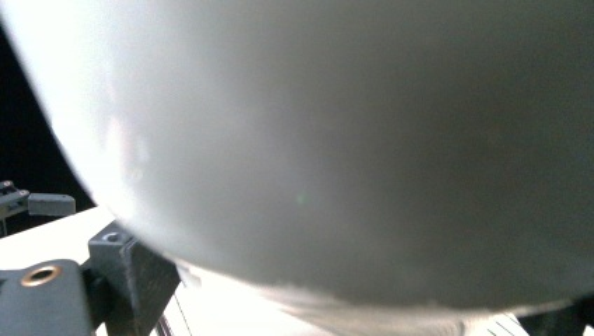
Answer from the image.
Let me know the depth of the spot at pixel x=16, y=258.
37 cm

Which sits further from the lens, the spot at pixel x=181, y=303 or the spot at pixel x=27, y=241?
the spot at pixel x=27, y=241

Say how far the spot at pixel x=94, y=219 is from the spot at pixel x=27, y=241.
8 cm

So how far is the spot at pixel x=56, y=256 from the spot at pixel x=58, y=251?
1 cm

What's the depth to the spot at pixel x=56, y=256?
38 cm

